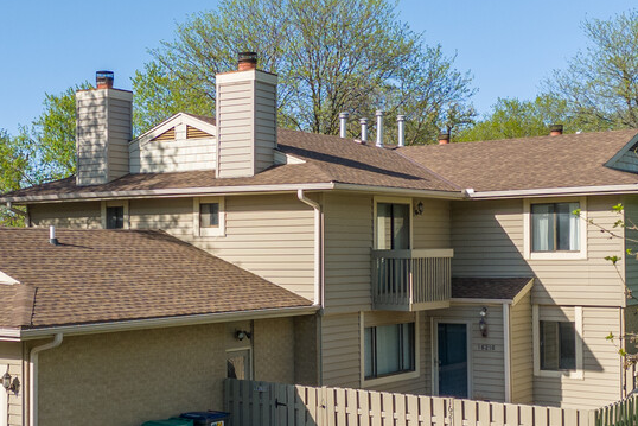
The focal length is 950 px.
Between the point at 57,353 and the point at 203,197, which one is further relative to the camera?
the point at 203,197

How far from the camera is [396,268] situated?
19.8 m

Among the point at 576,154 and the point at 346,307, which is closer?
the point at 346,307

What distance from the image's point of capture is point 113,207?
72.4ft

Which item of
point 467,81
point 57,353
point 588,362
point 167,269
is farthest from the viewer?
point 467,81

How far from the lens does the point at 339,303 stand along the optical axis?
18918 mm

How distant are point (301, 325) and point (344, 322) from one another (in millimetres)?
1086

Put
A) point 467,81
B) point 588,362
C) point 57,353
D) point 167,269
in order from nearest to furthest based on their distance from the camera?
point 57,353, point 167,269, point 588,362, point 467,81

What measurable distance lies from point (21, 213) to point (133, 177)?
34.3 meters

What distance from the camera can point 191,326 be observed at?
1575 cm

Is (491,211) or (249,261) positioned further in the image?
(491,211)

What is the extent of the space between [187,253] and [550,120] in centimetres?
3973

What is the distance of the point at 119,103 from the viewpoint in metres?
22.8

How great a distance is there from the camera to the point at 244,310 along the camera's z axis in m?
16.4

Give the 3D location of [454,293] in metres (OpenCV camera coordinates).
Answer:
(3.15, 1.88, 22.26)

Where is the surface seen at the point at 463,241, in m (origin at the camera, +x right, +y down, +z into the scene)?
(3.49, 0.70, 23.31)

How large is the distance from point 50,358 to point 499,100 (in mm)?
53797

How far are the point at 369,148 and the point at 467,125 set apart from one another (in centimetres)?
2995

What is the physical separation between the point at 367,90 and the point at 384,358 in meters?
23.7

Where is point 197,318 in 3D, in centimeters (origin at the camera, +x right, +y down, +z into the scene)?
(-196, 170, 1519)

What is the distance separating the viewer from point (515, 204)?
2268 cm

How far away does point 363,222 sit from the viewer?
1983cm

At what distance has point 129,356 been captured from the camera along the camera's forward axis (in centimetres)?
1442
